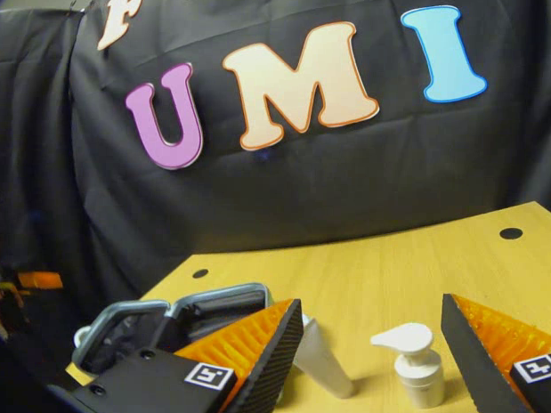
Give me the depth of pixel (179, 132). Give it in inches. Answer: 29.8 inches
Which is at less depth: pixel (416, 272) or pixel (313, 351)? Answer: pixel (313, 351)
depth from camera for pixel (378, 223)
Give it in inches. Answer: 27.8 inches
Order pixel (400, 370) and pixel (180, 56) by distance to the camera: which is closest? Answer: pixel (400, 370)
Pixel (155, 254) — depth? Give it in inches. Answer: 39.2 inches
